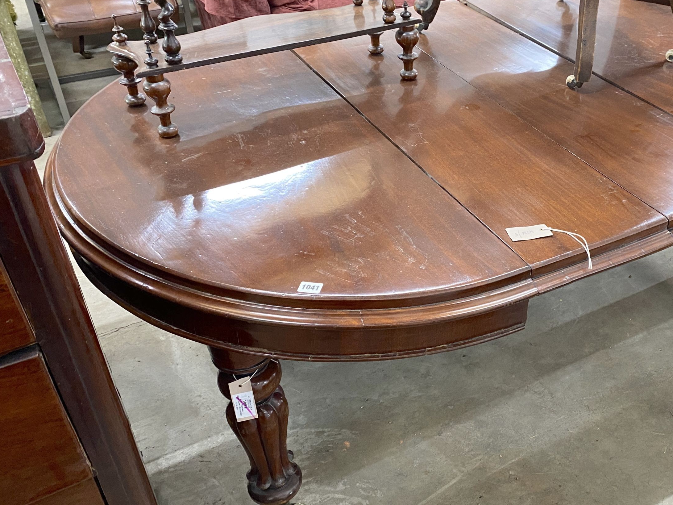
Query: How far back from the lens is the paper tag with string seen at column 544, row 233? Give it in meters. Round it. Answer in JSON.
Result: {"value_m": 1.8}
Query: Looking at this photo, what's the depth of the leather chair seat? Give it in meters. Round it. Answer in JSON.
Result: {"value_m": 4.0}
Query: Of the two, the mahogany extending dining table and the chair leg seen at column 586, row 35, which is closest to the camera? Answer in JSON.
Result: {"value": "mahogany extending dining table"}
